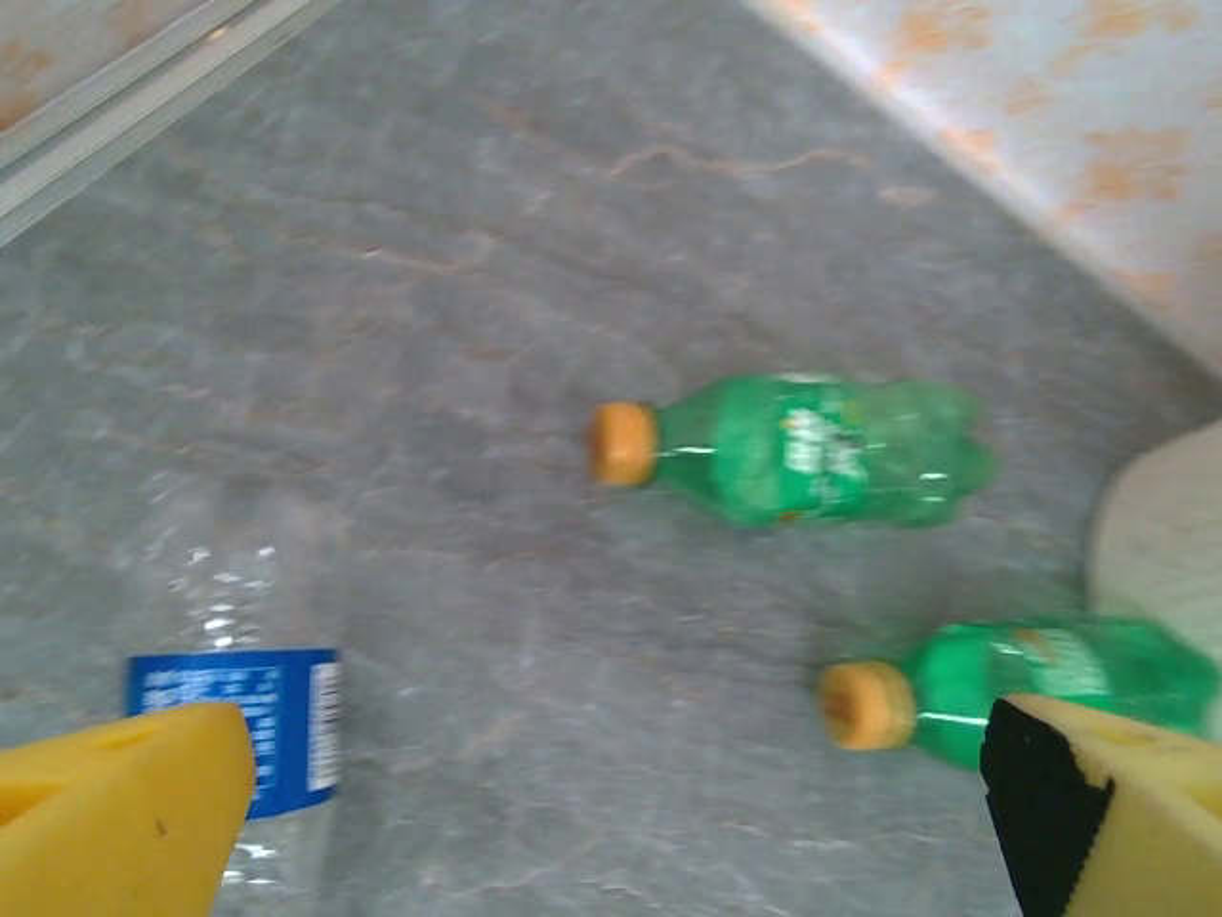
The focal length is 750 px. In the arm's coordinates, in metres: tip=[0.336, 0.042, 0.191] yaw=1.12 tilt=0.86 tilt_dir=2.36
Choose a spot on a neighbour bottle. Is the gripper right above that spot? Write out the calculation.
Neighbour bottle: at (766, 447)
Spot straight below the gripper: (434, 736)
Offset right in the picture ≈ 0.104 m
Offset up in the picture ≈ 0.096 m
Picture right, in the arm's axes = (cos(yaw), sin(yaw)) = (cos(1.12), sin(1.12)) = (0.436, 0.900)
Picture up, in the arm's axes = (-sin(yaw), cos(yaw)) = (-0.900, 0.436)
Move = offset right * picture right + offset up * picture up = 0.104 * (0.436, 0.900) + 0.096 * (-0.900, 0.436) = (-0.041, 0.135) m
Goal = tip + move = (0.336, 0.042) + (-0.041, 0.135) = (0.295, 0.177) m
Distance to move = sqrt((-0.041)^2 + 0.135^2) = 0.141 m
Lined up (within 0.02 m)? 0.141 >= 0.02, so no
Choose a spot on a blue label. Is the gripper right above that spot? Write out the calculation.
Blue label: at (287, 688)
Spot straight below the gripper: (434, 736)
Offset right in the picture ≈ -0.046 m
Offset up in the picture ≈ 0.012 m
Picture right, in the arm's axes = (cos(yaw), sin(yaw)) = (cos(1.12), sin(1.12)) = (0.436, 0.900)
Picture up, in the arm's axes = (-sin(yaw), cos(yaw)) = (-0.900, 0.436)
Move = offset right * picture right + offset up * picture up = -0.046 * (0.436, 0.900) + 0.012 * (-0.900, 0.436) = (-0.031, -0.036) m
Goal = tip + move = (0.336, 0.042) + (-0.031, -0.036) = (0.305, 0.006) m
Distance to move = sqrt((-0.031)^2 + (-0.036)^2) = 0.048 m
Lined up (within 0.02 m)? 0.048 >= 0.02, so no
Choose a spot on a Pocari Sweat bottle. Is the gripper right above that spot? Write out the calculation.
Pocari Sweat bottle: at (226, 619)
Spot straight below the gripper: (434, 736)
Offset right in the picture ≈ -0.071 m
Offset up in the picture ≈ 0.037 m
Picture right, in the arm's axes = (cos(yaw), sin(yaw)) = (cos(1.12), sin(1.12)) = (0.436, 0.900)
Picture up, in the arm's axes = (-sin(yaw), cos(yaw)) = (-0.900, 0.436)
Move = offset right * picture right + offset up * picture up = -0.071 * (0.436, 0.900) + 0.037 * (-0.900, 0.436) = (-0.064, -0.048) m
Goal = tip + move = (0.336, 0.042) + (-0.064, -0.048) = (0.272, -0.006) m
Distance to move = sqrt((-0.064)^2 + (-0.048)^2) = 0.080 m
Lined up (within 0.02 m)? 0.080 >= 0.02, so no
